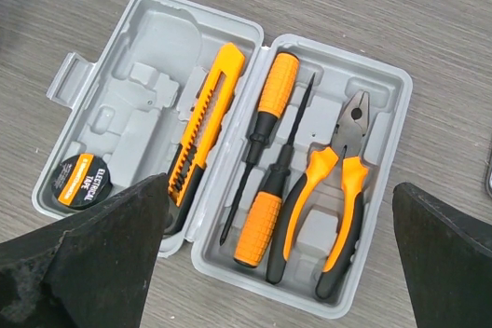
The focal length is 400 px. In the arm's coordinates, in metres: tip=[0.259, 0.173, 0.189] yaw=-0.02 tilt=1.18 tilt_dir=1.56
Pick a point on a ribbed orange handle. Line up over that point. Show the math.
Ribbed orange handle: at (280, 81)
Going straight down, the gripper lands at: (284, 227)
Error right in the image ≈ -0.004 m
Error up in the image ≈ 0.114 m
Image right, in the arm's axes = (cos(yaw), sin(yaw)) = (cos(-0.02), sin(-0.02)) = (1.000, -0.020)
Image up, in the arm's axes = (-sin(yaw), cos(yaw)) = (0.020, 1.000)
Move = error right · image right + error up · image up = -0.004 · (1.000, -0.020) + 0.114 · (0.020, 1.000) = (-0.002, 0.114) m
Goal = tip + move = (0.259, 0.173) + (-0.002, 0.114) = (0.257, 0.287) m
Length of the move = √((-0.002)² + 0.114²) = 0.114 m
Lined up to begin with (within 0.02 m)? 0.114 ≥ 0.02, so no
